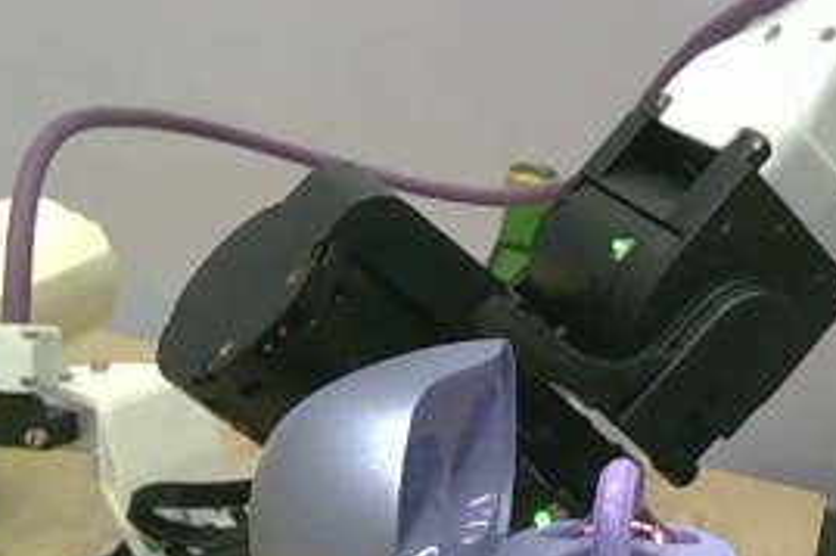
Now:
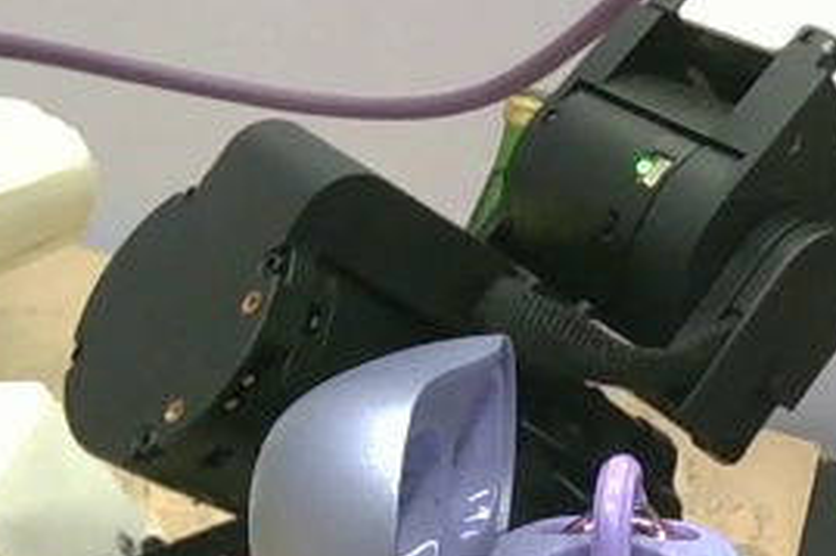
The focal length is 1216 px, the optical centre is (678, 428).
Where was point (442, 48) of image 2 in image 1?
[445, 127]
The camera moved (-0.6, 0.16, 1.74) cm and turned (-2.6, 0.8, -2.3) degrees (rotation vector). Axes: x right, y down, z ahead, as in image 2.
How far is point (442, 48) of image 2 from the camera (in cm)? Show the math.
Match in image 1: (445, 127)
Lens distortion: small
With the camera's turn undone = (445, 127) rotated by (2.6, -0.8, 2.3) degrees = (438, 57)
Parallax in y = 57 - 48 = 9 px, too small to triangulate
Depth by eye ≈ 74.1 cm
